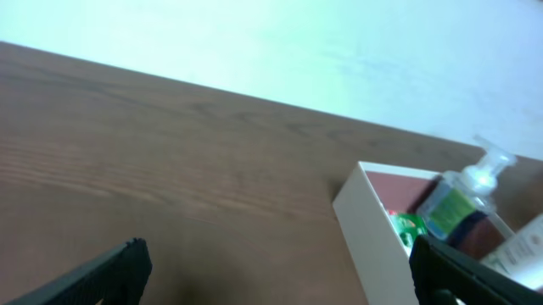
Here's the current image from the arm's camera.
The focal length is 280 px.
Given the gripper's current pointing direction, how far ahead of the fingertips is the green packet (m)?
0.239
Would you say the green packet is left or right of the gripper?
right
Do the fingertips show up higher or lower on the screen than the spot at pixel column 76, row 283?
higher
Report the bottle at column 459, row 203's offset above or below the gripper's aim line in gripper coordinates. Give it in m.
down by 0.156
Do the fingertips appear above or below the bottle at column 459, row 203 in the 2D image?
below
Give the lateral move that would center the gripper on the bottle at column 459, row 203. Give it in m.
right by 0.256
